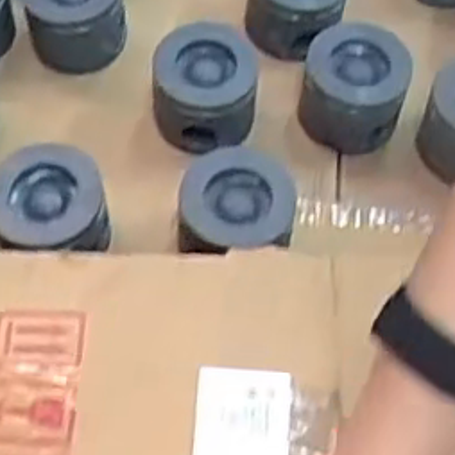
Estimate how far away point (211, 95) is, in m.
0.830
